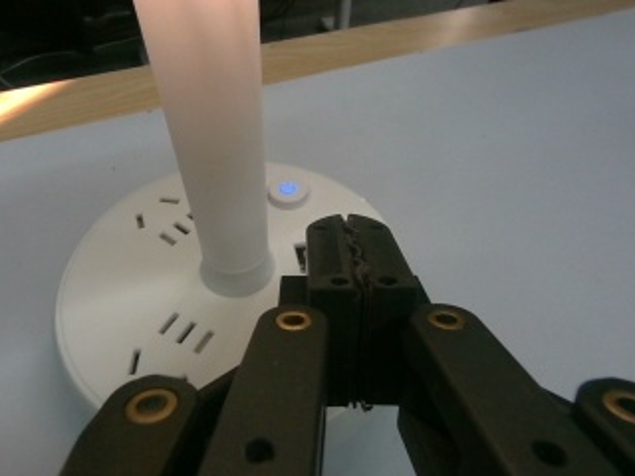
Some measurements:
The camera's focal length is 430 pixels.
Checking: how far is the small blue-lit button at pixel (286, 187) from my camera right now? Give it in mm. Format: JSON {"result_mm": 167}
Between the small blue-lit button at pixel (286, 187) and the point at (346, 137), what's the distance? Give it in mm. Format: JSON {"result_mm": 91}
what depth is the point at (62, 137) at
Give it in mm. Format: JSON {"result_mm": 232}
How far back from the point at (457, 326) is the point at (624, 38) along the optical axis? Give it in mm. Format: JSON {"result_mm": 280}
At what distance from the camera does the point at (346, 137) appear? Give it in mm. Format: JSON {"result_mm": 245}
